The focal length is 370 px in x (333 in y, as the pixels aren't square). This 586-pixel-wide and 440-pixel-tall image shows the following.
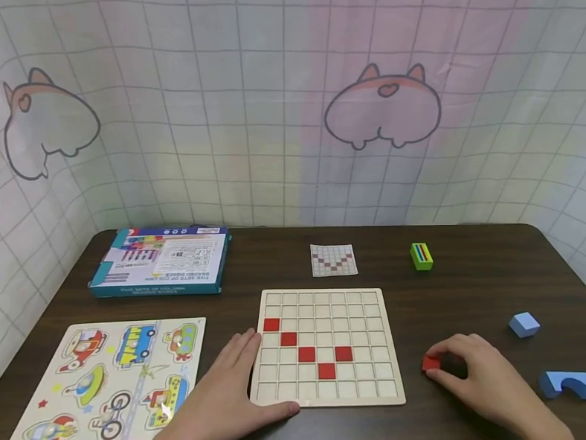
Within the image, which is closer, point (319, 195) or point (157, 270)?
point (157, 270)

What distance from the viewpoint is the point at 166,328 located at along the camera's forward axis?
64.4 cm

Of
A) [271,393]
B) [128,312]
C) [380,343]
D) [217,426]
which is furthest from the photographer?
[128,312]

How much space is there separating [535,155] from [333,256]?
0.48 m

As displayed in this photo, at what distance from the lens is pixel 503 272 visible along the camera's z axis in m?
0.73

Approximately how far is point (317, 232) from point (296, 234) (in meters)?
0.05

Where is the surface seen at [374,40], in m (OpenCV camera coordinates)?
(0.130, -0.315, 0.568)

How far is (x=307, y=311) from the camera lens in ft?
2.18

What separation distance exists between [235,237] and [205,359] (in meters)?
0.33

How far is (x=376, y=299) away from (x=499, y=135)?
1.406ft

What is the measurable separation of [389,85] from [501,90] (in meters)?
0.20

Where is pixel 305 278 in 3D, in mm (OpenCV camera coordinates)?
(25, 128, 739)

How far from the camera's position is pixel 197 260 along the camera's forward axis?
2.412 feet

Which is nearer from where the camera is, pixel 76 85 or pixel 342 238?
pixel 76 85

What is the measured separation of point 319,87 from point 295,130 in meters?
0.10

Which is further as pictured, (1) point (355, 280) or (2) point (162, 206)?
(2) point (162, 206)

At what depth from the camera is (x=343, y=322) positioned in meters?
0.65

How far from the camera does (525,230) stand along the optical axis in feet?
2.79

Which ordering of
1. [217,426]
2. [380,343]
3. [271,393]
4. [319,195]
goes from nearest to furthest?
1. [217,426]
2. [271,393]
3. [380,343]
4. [319,195]

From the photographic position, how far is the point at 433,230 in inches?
34.04

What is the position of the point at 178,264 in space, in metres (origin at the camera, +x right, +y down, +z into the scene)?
(-0.218, 0.093, 0.725)

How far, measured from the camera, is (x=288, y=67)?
606mm

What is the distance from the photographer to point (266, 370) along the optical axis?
1.913 ft
